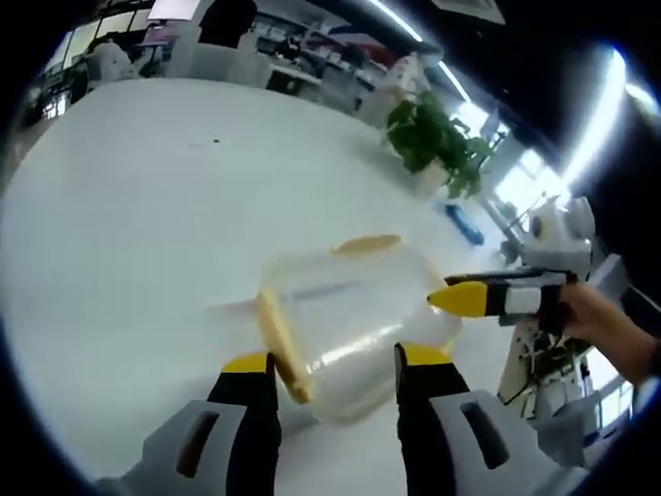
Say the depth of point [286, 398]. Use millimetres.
approx. 137 millimetres

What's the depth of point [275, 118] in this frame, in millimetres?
approx. 511 millimetres

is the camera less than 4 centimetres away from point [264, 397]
no

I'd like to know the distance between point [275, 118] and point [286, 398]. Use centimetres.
approx. 61.8 centimetres

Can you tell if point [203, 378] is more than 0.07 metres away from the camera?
yes

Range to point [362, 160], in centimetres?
approx. 57.1 centimetres

